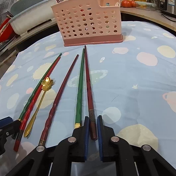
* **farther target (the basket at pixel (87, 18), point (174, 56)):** basket at pixel (87, 18)
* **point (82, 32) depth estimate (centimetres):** 25.8
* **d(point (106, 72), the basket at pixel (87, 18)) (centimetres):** 16.2
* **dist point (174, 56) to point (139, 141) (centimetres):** 22.2
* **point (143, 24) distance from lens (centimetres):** 35.7
